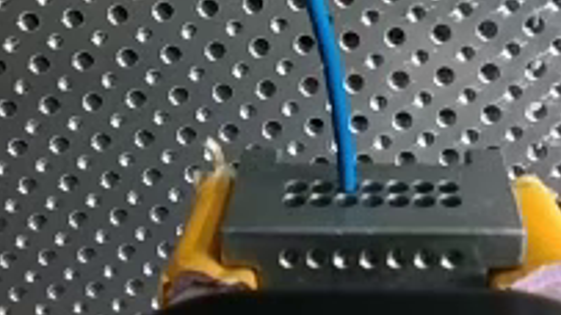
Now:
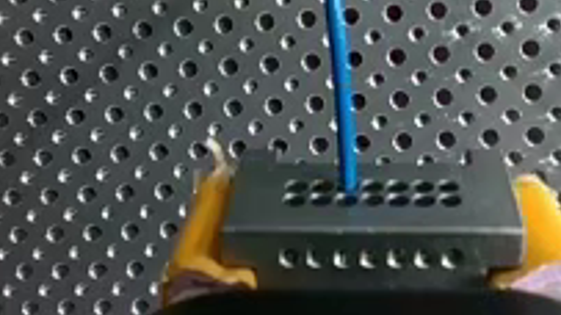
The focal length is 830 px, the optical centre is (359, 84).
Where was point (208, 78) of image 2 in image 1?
out of view
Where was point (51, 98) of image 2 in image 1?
out of view
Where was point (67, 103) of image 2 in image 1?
out of view
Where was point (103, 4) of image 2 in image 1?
out of view
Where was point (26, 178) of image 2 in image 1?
out of view
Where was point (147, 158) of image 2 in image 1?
out of view
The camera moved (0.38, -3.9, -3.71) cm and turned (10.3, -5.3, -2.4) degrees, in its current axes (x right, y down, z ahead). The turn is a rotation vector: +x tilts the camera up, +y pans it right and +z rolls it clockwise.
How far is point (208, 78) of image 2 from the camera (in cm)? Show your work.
Match in image 1: out of view, so can't triangulate
Estimated depth ≈ 39.5 cm
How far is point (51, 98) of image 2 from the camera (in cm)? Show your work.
Match in image 1: out of view, so can't triangulate
Estimated depth ≈ 41.1 cm
